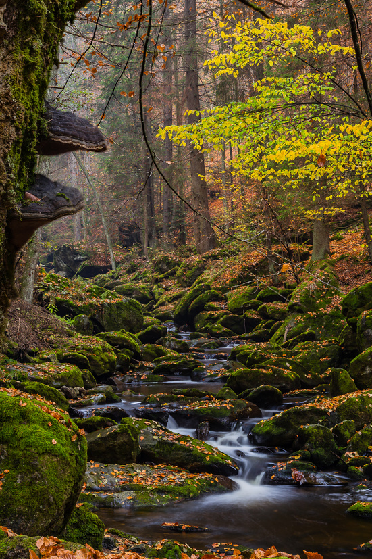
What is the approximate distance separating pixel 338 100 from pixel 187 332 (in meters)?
10.9

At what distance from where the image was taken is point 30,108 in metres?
1.99

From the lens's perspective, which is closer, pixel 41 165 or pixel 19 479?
pixel 19 479

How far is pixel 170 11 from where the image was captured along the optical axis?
23045 millimetres

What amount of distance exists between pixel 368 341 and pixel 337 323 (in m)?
2.11

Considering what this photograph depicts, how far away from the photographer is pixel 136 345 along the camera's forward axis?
16.5 m

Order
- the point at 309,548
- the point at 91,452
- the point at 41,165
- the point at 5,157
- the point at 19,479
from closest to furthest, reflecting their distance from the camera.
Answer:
1. the point at 5,157
2. the point at 19,479
3. the point at 309,548
4. the point at 91,452
5. the point at 41,165

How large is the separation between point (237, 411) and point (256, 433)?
992 millimetres

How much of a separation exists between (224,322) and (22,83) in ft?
55.1

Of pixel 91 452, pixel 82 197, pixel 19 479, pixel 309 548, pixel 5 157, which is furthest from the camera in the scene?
pixel 91 452

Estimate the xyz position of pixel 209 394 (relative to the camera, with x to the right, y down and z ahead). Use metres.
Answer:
(0.59, 2.87, 11.62)

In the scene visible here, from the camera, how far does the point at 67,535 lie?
4.37 meters

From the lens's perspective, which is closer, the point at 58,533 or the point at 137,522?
the point at 58,533

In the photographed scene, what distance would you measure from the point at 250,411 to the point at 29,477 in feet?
23.5

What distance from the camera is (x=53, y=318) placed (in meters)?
13.2

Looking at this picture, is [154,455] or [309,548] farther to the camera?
[154,455]

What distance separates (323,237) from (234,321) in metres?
4.55

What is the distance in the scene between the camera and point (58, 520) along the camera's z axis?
13.7ft

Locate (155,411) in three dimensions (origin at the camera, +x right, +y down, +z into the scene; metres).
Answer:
(-0.69, 2.97, 10.41)

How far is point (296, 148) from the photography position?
9.34m

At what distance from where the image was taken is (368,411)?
9.14 m

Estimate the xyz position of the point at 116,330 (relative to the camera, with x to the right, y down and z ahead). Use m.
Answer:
(-2.66, 1.96, 17.62)

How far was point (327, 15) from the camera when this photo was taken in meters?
14.7
